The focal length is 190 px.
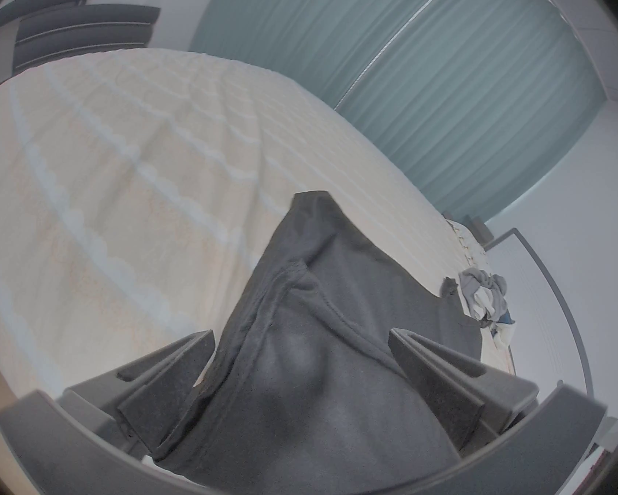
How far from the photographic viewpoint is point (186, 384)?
6.1 centimetres

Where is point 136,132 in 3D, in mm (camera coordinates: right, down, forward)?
(-181, -121, 134)

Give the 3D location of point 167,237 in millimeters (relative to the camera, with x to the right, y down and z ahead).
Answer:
(-104, -6, 118)

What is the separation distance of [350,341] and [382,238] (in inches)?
8.53

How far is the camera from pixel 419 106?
1.07 m

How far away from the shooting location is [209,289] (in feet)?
0.40

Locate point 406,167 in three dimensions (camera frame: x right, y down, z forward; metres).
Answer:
(0.821, -0.653, 1.414)

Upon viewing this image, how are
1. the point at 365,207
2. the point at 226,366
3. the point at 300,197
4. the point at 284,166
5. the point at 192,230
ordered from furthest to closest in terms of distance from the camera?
the point at 365,207, the point at 284,166, the point at 300,197, the point at 192,230, the point at 226,366

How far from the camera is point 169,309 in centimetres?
9.8

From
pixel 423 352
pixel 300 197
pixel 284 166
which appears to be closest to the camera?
pixel 423 352

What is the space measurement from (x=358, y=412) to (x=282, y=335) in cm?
9.7

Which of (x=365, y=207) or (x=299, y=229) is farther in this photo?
(x=365, y=207)

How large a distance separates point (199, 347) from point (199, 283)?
54 millimetres

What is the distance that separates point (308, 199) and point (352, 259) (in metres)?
0.09

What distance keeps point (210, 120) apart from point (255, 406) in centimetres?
32.1

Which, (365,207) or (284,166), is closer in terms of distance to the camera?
(284,166)

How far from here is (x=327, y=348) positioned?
0.14 meters

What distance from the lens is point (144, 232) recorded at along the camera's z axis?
4.27 inches

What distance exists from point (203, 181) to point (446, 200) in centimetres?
193.0

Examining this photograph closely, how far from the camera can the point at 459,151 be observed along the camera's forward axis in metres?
1.18

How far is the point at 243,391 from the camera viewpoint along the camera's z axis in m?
0.09

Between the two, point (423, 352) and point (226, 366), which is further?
point (226, 366)

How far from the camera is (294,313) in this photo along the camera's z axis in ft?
0.45
